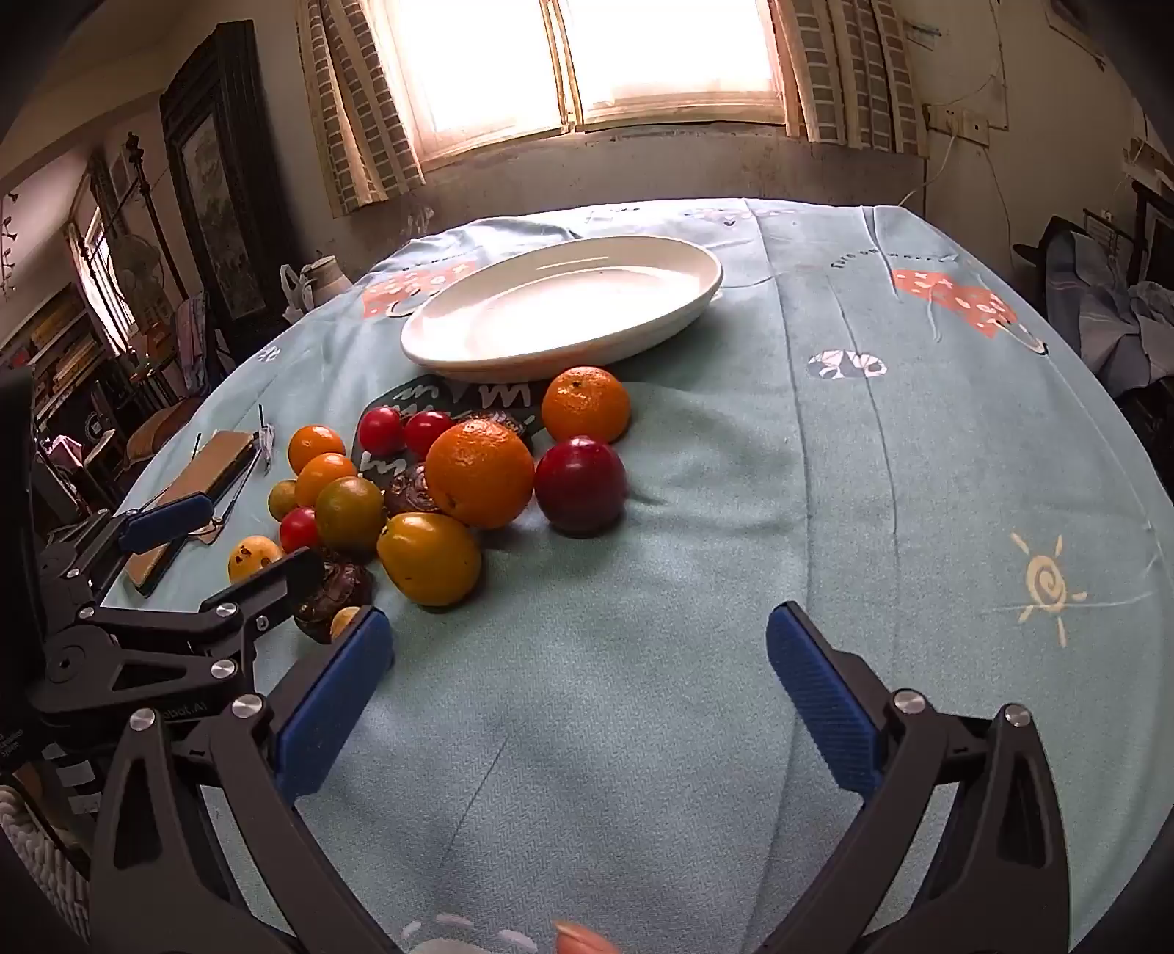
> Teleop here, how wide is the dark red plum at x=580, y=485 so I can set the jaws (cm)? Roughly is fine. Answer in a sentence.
The dark red plum at x=580, y=485 is roughly 4 centimeters across.
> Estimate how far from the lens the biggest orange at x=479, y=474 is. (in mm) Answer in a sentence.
From the viewpoint of this photo, the biggest orange at x=479, y=474 is 171 millimeters away.
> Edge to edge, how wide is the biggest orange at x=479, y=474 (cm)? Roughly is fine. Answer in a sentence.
The breadth of the biggest orange at x=479, y=474 is about 4 centimeters.
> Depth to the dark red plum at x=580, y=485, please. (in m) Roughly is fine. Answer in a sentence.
The distance between the lens and the dark red plum at x=580, y=485 is 0.18 meters.
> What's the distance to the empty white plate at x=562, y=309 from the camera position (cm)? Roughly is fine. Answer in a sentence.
From where the picture was taken, the empty white plate at x=562, y=309 is about 35 centimeters away.
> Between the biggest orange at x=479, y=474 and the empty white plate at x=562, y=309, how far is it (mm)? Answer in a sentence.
distance from the empty white plate at x=562, y=309 to the biggest orange at x=479, y=474 is roughly 230 millimeters
